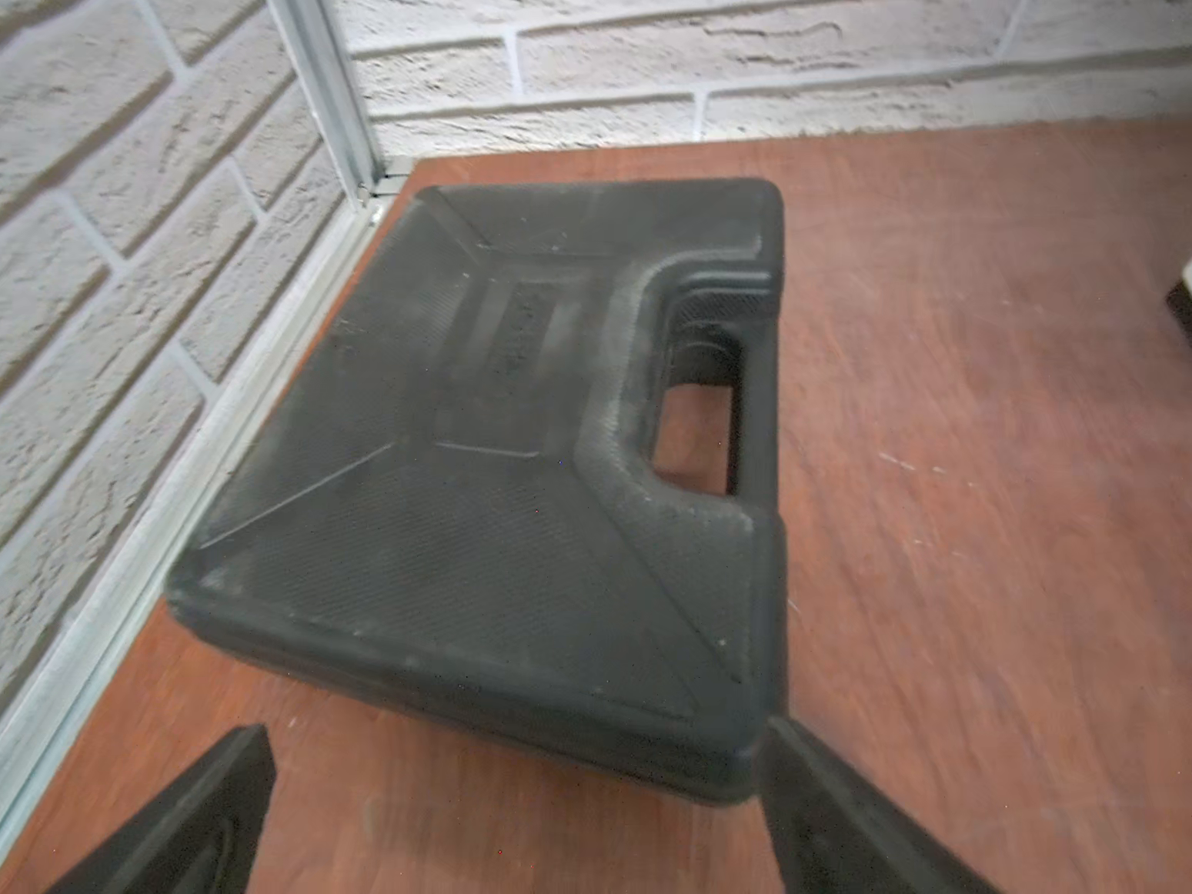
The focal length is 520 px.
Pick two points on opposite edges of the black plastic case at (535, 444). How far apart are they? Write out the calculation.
Real size ≈ 22.7 cm
Edges: (453, 723), (612, 184)
Size in the image = √((612 − 453)² + (723 − 184)²) = 562 px
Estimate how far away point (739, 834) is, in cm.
15.8
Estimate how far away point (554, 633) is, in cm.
14.0
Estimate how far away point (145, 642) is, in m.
0.239
